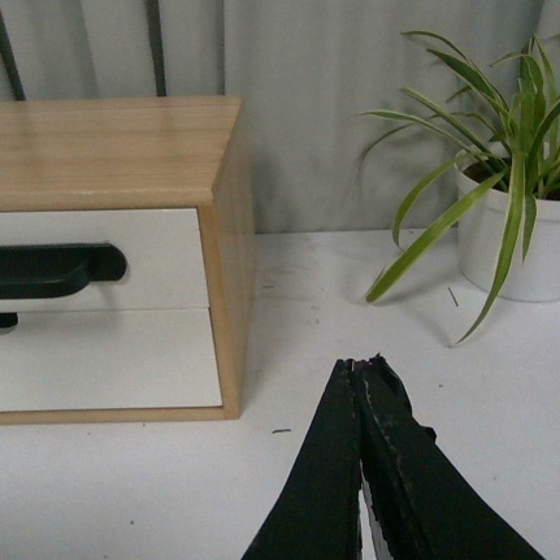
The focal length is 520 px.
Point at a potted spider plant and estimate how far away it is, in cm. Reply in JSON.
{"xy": [545, 183], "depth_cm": 56.4}
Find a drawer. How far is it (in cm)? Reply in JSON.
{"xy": [79, 359], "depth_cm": 39.3}
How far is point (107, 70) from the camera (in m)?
0.570
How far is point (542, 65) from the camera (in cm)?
57.0
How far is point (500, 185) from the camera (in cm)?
53.8
